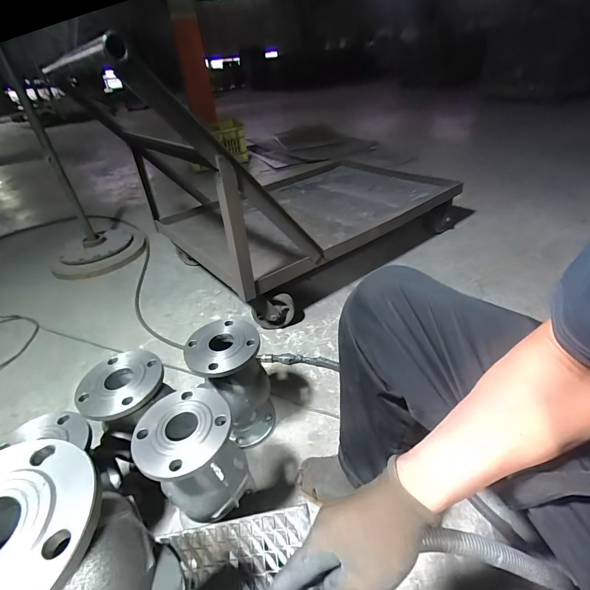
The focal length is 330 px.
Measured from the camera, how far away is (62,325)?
1.202m

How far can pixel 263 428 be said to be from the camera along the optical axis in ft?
2.658

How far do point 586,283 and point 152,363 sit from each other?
2.164 feet

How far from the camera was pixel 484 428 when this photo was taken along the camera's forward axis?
307 millimetres

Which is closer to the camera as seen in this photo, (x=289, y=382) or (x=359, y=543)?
(x=359, y=543)

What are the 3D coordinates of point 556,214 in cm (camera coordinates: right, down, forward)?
(133.6, -40.9, 170.1)

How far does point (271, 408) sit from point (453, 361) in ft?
1.770

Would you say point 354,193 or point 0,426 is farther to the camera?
point 354,193

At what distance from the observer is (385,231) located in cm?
128.1

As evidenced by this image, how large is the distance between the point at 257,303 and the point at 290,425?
36.7 cm

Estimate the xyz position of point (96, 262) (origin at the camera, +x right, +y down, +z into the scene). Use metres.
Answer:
(-0.905, -0.148, 1.517)

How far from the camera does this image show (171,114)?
1.945 feet

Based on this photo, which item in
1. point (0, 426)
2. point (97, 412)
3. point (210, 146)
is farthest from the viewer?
point (0, 426)

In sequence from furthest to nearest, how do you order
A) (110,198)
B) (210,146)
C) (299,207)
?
(110,198) → (299,207) → (210,146)

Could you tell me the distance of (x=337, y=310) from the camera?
1.203 m

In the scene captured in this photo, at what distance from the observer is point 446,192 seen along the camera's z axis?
1485 millimetres

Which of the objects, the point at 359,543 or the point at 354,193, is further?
the point at 354,193

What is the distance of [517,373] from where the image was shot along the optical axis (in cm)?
31.5

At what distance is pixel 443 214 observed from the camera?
162.8 cm

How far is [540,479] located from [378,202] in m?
1.365

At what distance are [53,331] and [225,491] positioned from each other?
1.008 m

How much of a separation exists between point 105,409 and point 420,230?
1.461 metres

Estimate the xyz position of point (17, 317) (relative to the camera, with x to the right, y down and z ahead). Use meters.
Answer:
(-1.071, 0.088, 1.286)
